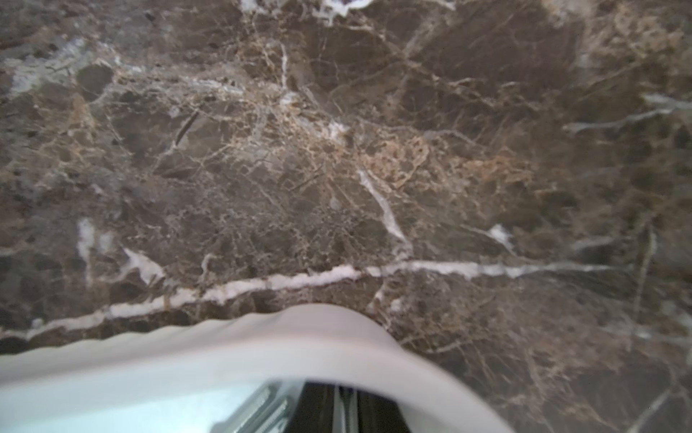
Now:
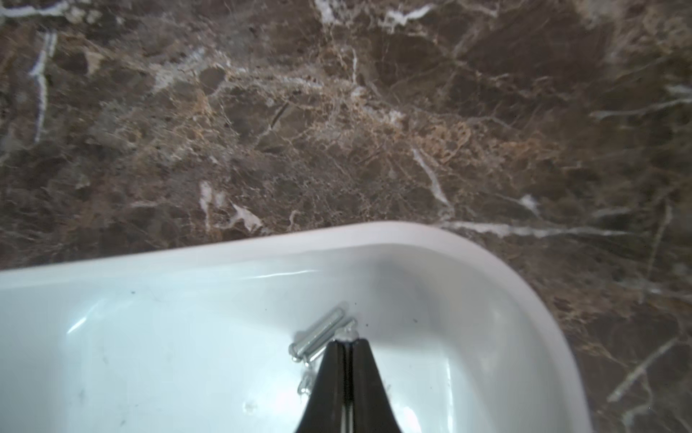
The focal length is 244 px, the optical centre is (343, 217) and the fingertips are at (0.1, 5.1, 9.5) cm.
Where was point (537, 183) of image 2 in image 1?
[507, 210]
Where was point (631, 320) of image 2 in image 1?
[620, 373]
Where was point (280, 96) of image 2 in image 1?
[188, 104]
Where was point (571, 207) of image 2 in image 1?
[548, 238]
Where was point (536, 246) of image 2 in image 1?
[510, 288]
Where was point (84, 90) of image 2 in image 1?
out of view
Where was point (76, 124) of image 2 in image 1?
out of view
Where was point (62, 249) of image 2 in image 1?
out of view
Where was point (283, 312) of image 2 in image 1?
[194, 398]
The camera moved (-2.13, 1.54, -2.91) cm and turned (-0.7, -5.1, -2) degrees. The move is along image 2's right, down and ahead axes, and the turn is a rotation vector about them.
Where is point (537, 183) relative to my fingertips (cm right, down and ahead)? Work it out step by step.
Same point in image 1: (507, 210)
Lens distortion: small
Corrected for the turn = (507, 210) rotated by (0.7, 5.1, 2) degrees = (541, 213)
Shift in y = 213 − 183 = 30 px
Pixels from centre = 213 − 217 = -4 px
Depth = (focal length × move down − pixels from centre × move ahead) / shift = (244 × 1.54 − (-4) × (-2.91)) / 30 = (375.76 − 11.64) / 30 = 364.12 / 30 = 12.1 cm
Right of the camera = (x − centre x) × depth / focal length = (537 − 343) × 12.1 / 244 = 9.6 cm
Down from the camera = (y − centre y) × depth / focal length = (183 − 217) × 12.1 / 244 = -1.7 cm
From the fingertips = (right, down, depth) − fingertips = (9.6, -1.7, 12.1) − (0.1, 5.1, 9.5) = (9.5, -6.8, 2.6) cm
Between the fingers? no
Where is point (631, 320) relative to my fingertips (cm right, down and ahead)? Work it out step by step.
Same point in image 1: (620, 373)
Lens distortion: small
Corrected for the turn = (620, 373) rotated by (0.7, 5.1, 2) degrees = (666, 397)
Shift in y = 397 − 320 = 77 px
Pixels from centre = 397 − 217 = 180 px
Depth = (focal length × move down − pixels from centre × move ahead) / shift = (244 × 1.54 − 180 × (-2.91)) / 77 = (375.76 − (-523.8)) / 77 = 899.56 / 77 = 11.7 cm
Right of the camera ≈ 13.9 cm
Down from the camera ≈ 4.6 cm
From the fingertips = (right, down, depth) − fingertips = (13.9, 4.6, 11.7) − (0.1, 5.1, 9.5) = (13.8, -0.5, 2.2) cm
Between the fingers? no
